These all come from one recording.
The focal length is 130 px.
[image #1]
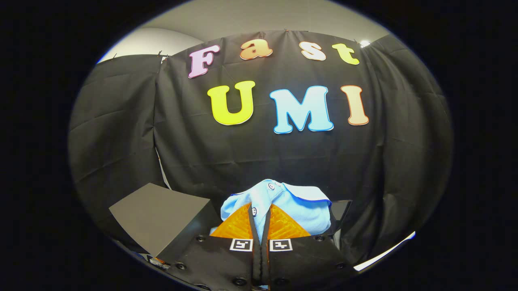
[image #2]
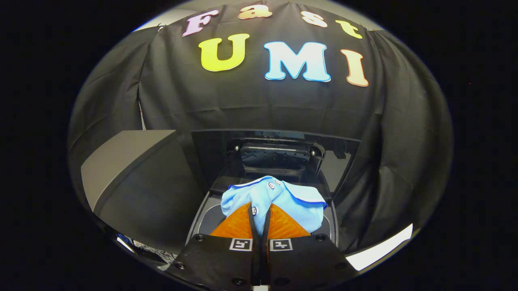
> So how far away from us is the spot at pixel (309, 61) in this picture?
499 millimetres.
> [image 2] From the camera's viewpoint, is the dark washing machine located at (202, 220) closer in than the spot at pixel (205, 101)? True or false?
True.
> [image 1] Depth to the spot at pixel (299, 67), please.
641 millimetres.
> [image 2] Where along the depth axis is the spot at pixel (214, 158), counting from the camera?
290 millimetres.
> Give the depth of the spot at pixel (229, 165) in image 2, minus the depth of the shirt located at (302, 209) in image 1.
163 millimetres.
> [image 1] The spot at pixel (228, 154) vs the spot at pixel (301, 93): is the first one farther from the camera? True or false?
True.
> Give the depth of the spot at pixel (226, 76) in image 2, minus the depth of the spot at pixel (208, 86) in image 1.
-134 millimetres.
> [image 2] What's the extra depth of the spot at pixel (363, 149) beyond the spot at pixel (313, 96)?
114 millimetres.
